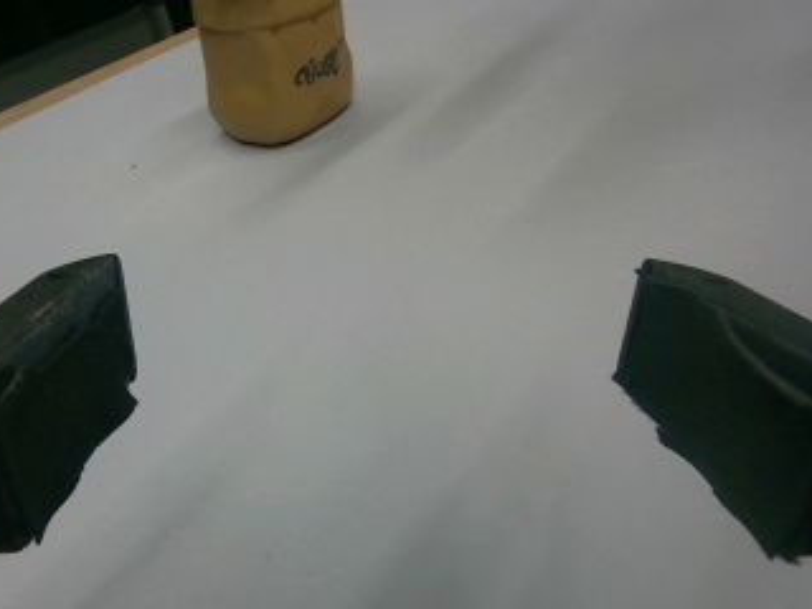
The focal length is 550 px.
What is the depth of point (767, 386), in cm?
6.8
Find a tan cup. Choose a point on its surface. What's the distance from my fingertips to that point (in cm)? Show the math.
Where the fingertips would meet: at (361, 280), depth ≈ 10.8 cm
Tan cup: at (272, 64), depth ≈ 27.2 cm
Forward = object depth - fingertip depth = 27.2 - 10.8 = 16.4 cm
Right of the fingertips ≈ -3.7 cm
Down from the fingertips ≈ -11.4 cm
Total distance = √(forward² + right² + down²) = √(16.4² + (-3.7)² + (-11.4)²) = 20.3 cm
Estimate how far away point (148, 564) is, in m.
0.143
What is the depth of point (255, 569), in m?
0.138
